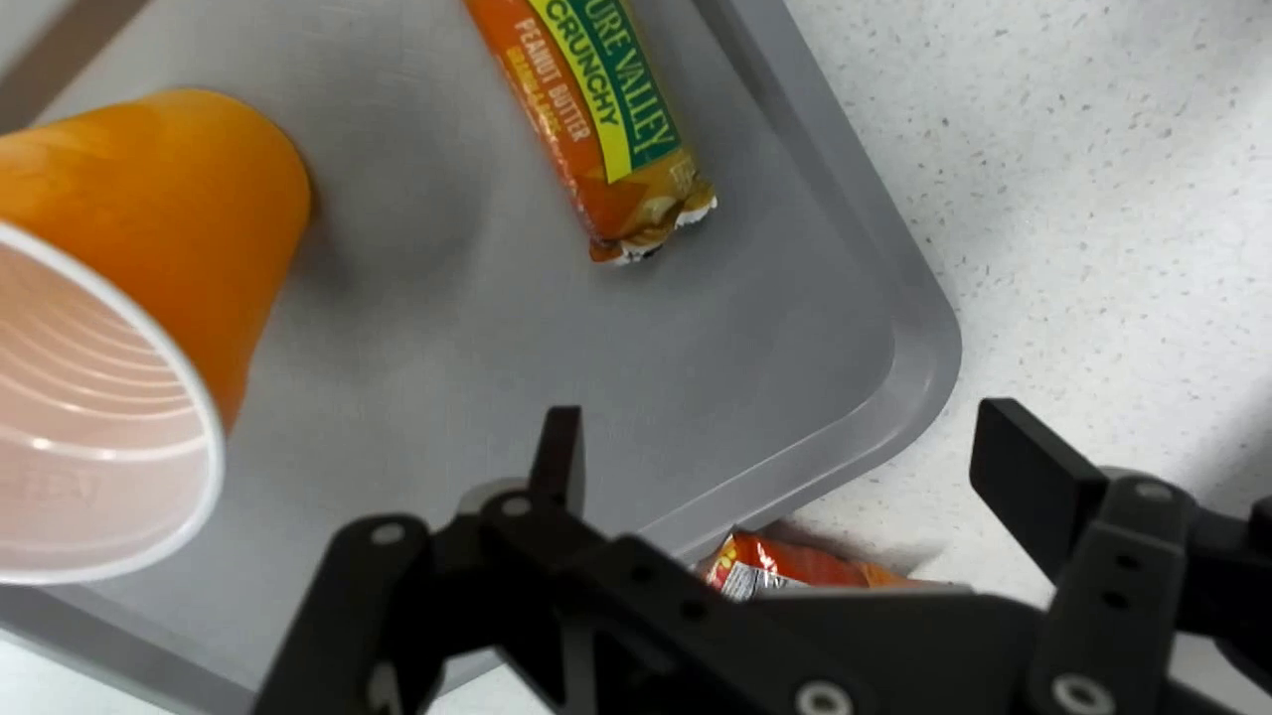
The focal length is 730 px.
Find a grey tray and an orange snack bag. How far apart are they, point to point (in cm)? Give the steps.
Grey tray: pixel (752, 356), depth ≈ 28.8 cm
Orange snack bag: pixel (562, 43), depth ≈ 18.9 cm
Offset in the image plane ≈ 10.5 cm
Depth offset = 28.8 − 18.9 = 9.9 cm
Distance = √(offset in the image plane² + depth offset²) = √(10.5² + 9.9²) = 14.4 cm
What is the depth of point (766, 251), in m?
0.262
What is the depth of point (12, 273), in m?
0.180
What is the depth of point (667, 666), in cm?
8.0
